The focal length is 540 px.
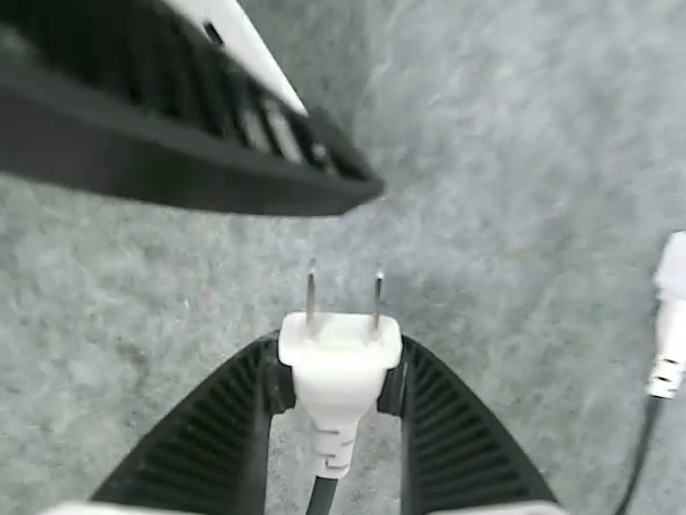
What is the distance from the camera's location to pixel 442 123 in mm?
161

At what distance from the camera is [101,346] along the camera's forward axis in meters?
0.17

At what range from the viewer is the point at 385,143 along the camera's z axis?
0.16 meters

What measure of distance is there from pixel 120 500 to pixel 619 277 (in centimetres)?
17.3

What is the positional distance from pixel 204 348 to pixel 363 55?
0.332 feet

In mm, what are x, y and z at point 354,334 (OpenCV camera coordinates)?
(3, 18, 122)

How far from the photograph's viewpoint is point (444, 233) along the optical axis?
172 millimetres

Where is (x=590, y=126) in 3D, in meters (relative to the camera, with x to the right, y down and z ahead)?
(0.079, -0.042, 0.170)

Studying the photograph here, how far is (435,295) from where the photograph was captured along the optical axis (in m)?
0.18

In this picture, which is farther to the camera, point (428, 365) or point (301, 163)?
point (428, 365)

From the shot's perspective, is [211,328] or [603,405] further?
[603,405]

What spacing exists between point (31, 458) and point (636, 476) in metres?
0.22

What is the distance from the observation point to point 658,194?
0.18 m

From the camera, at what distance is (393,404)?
0.12 m

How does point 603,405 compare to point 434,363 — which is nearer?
point 434,363

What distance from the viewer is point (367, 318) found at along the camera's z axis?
0.412 ft

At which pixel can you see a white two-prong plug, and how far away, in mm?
(338, 343), 120 mm

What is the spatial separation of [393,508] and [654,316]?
12.1 cm
